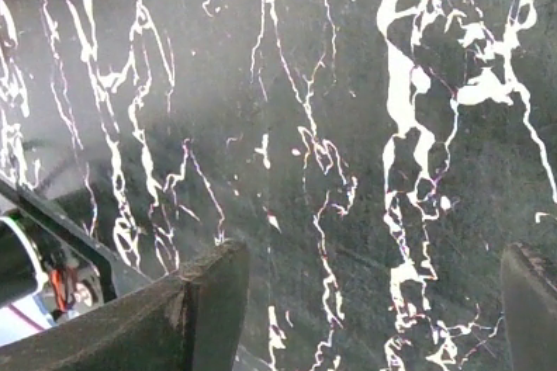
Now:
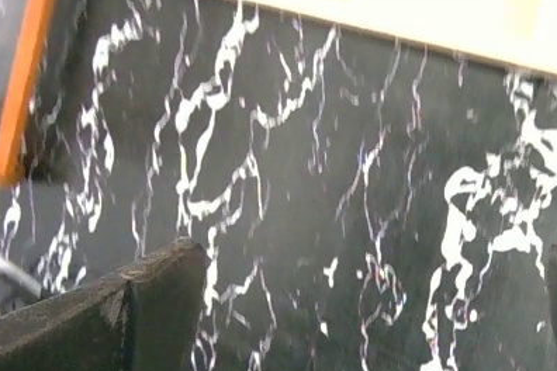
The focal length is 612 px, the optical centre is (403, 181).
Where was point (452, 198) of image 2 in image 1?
[389, 30]
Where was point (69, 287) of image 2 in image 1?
[32, 182]
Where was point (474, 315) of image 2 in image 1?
[446, 202]
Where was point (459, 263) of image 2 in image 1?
[415, 128]
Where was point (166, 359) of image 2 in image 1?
on the gripper
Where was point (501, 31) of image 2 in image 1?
out of view
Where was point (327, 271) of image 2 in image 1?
[259, 149]
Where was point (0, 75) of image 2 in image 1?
out of view
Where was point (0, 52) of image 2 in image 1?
out of view
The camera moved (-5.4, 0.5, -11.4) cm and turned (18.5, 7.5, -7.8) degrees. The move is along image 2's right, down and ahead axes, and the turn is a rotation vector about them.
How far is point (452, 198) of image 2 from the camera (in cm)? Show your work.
Same point in image 1: (389, 30)
Lens distortion: small
Corrected for the turn = (389, 30) rotated by (-18.5, -7.5, 7.8) degrees = (316, 224)
Parallax in x = 316 - 452 = -136 px
Pixels from centre = 316 - 403 = -87 px
Depth = (focal length × move right - pixels from centre × move ahead) / parallax = (612 × (-5.4) - (-87) × (-11.4)) / (-136) = (-3304.8 - 991.8) / (-136) = -4296.6 / (-136) = 31.6 cm
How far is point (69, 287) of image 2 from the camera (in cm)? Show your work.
Same point in image 1: (32, 182)
Lens distortion: small
Corrected for the turn = (32, 182) rotated by (-18.5, -7.5, 7.8) degrees = (-118, 331)
Parallax in x = -118 - 69 = -187 px
Pixels from centre = -118 - 403 = -521 px
Depth = (focal length × move right - pixels from centre × move ahead) / parallax = (612 × (-5.4) - (-521) × (-11.4)) / (-187) = (-3304.8 - 5939.4) / (-187) = -9244.2 / (-187) = 49.4 cm
